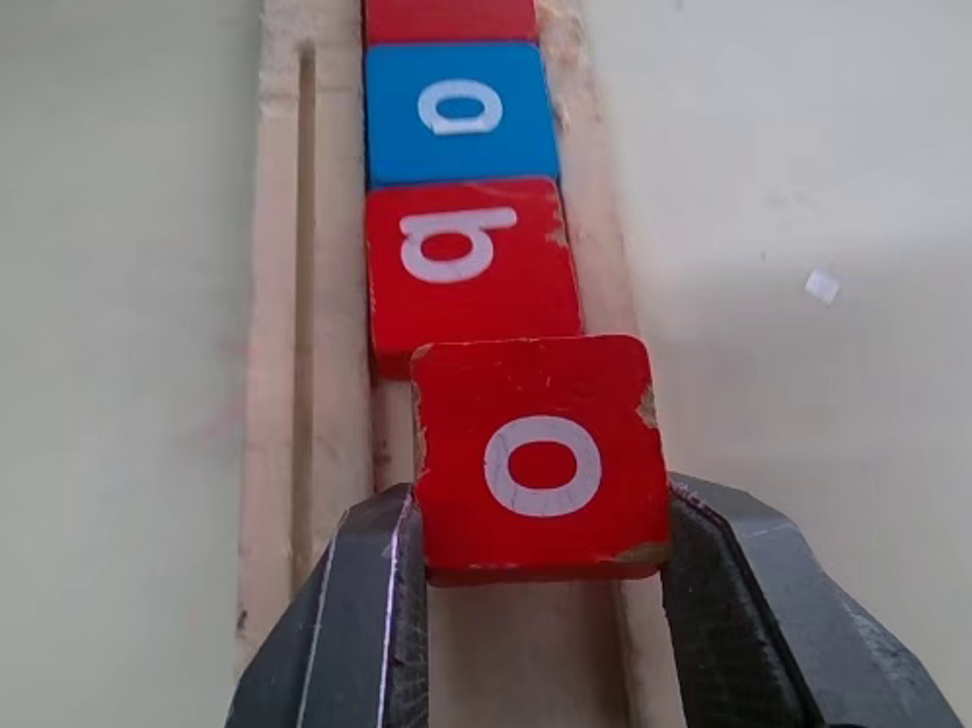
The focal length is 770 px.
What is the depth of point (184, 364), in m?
0.122
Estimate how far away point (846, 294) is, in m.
0.130
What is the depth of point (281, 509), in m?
0.109
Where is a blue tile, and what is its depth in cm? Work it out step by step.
Pixel: (478, 141)
Edges: (366, 116), (549, 108)
Span in pixels = sqrt((549 - 366)^2 + (116 - 108)^2) = 183 px
Actual span ≈ 3.2 cm
Distance from the camera = focal length * actual span / span in pixels = 770 * 3.2 / 183 = 13.5 cm
